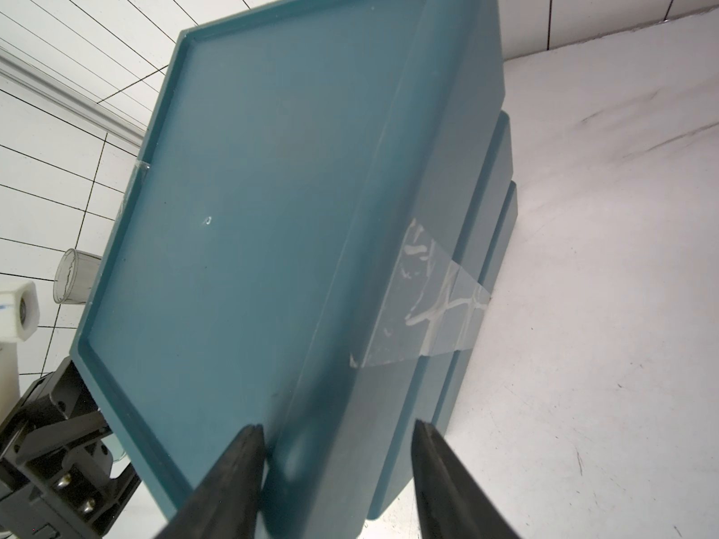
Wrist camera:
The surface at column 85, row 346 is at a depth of 17.2 cm.
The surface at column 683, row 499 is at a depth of 21.0 cm.
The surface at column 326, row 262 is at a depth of 10.1 cm.
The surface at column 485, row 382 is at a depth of 27.3 cm.
